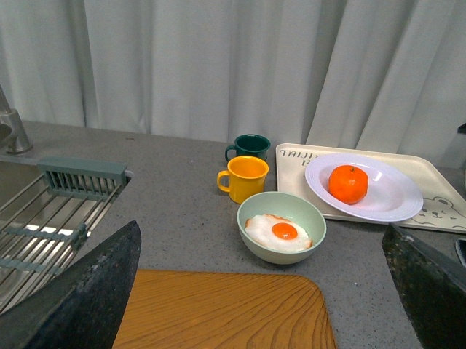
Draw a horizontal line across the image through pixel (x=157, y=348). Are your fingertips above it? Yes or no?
yes

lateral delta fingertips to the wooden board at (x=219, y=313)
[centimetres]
2.6 centimetres to the left

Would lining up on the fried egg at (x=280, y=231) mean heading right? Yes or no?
yes

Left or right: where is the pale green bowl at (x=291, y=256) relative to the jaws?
right

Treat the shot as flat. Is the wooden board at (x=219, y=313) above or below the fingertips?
below

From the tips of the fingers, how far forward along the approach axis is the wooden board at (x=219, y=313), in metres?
0.141 metres

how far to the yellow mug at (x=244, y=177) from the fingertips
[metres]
0.408 metres

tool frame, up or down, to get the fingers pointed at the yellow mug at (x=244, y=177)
down

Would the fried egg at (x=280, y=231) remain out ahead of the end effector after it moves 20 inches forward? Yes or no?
no

